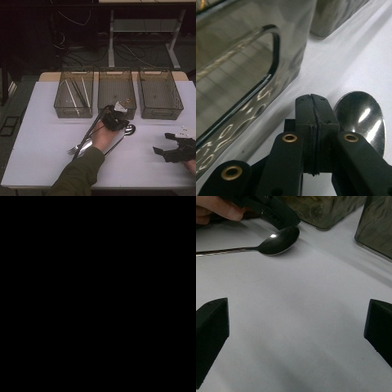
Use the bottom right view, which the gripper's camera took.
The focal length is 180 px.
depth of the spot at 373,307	94mm.
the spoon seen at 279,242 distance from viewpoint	189mm.
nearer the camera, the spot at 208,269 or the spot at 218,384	The spot at 218,384.
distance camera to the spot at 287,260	192mm.
